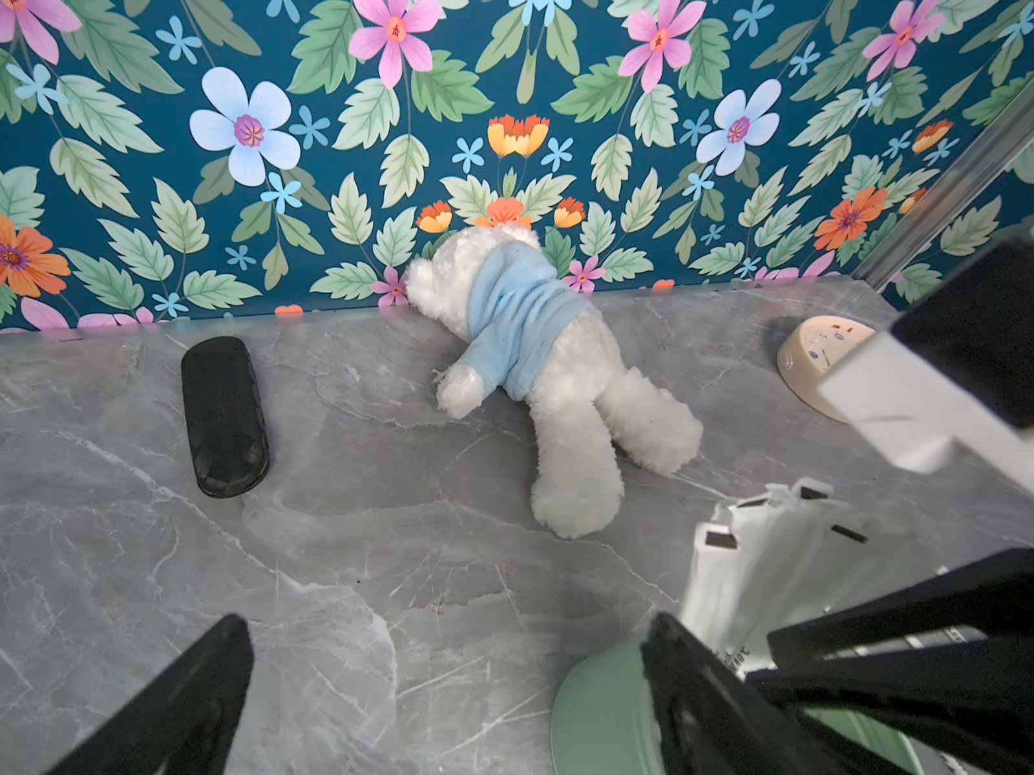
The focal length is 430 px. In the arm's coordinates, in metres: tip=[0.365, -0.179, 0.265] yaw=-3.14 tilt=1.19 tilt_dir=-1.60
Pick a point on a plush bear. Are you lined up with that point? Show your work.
Plush bear: at (542, 348)
Spot straight below the gripper: (419, 742)
Offset right in the picture ≈ 0.088 m
Offset up in the picture ≈ 0.245 m
Picture right, in the arm's axes = (cos(yaw), sin(yaw)) = (cos(-3.14), sin(-3.14)) = (-1.000, -0.002)
Picture up, in the arm's axes = (-sin(yaw), cos(yaw)) = (0.002, -1.000)
Move = offset right · picture right + offset up · picture up = 0.088 · (-1.000, -0.002) + 0.245 · (0.002, -1.000) = (-0.088, -0.245) m
Goal = tip + move = (0.365, -0.179) + (-0.088, -0.245) = (0.277, -0.424) m
Distance to move = √((-0.088)² + (-0.245)²) = 0.260 m
Lined up (within 0.02 m)? 0.260 ≥ 0.02, so no
